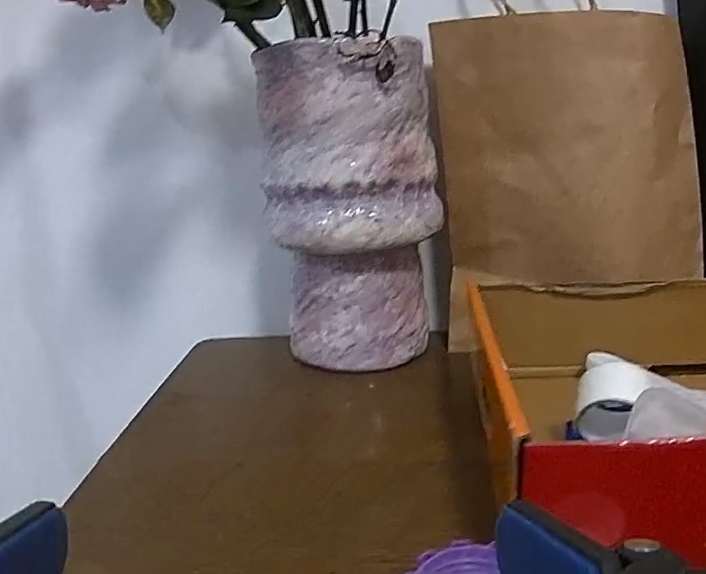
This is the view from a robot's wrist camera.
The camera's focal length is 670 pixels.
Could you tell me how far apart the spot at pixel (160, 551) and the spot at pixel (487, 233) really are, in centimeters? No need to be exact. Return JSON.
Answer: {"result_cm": 35}
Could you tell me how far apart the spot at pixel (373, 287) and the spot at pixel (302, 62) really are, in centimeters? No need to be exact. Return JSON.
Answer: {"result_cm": 17}
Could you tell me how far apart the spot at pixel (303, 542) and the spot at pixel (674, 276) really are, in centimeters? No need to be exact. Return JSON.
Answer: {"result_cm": 36}
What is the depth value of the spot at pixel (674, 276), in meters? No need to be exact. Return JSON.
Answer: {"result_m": 0.49}
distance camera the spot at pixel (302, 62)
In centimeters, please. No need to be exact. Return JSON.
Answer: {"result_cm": 44}
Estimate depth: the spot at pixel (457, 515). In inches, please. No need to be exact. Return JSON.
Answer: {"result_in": 13}
